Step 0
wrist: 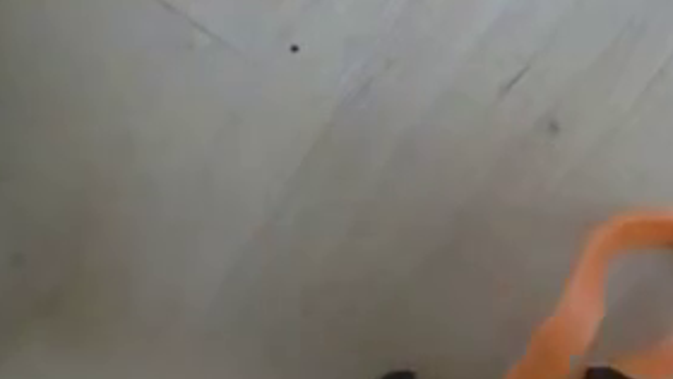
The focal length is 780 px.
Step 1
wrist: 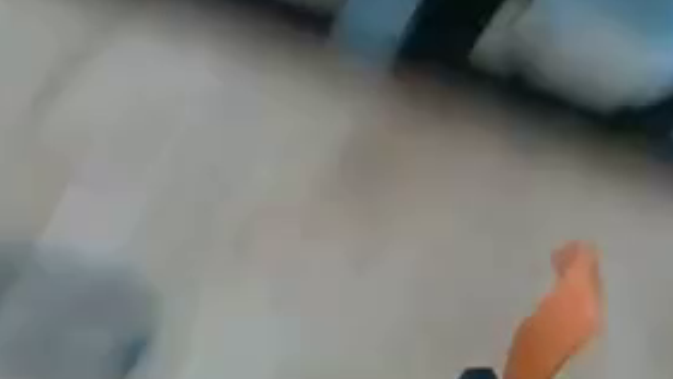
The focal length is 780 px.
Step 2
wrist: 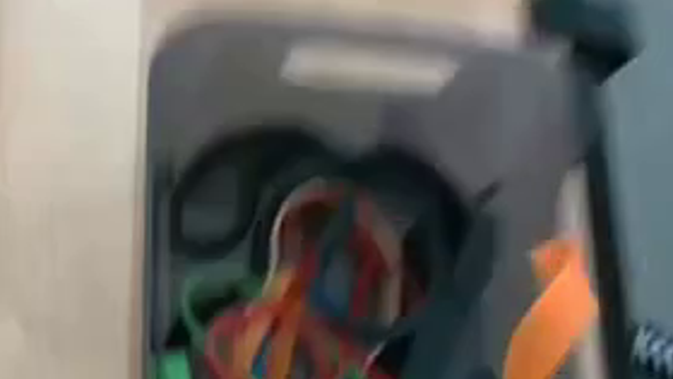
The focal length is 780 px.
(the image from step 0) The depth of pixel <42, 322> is 4.4 inches.
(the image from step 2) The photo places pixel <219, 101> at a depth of 9.6 inches.
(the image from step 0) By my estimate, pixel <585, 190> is 4.2 inches from the camera.
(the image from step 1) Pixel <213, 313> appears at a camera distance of 16.2 inches.
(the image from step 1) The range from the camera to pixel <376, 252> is 18.3 inches.
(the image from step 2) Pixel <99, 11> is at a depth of 12.1 inches.
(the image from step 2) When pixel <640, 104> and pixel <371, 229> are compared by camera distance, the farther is pixel <640, 104>.
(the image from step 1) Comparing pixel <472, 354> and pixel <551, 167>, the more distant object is pixel <551, 167>.
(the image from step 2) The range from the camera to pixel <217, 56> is 9.1 inches.
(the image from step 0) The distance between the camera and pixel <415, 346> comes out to 4.3 inches.
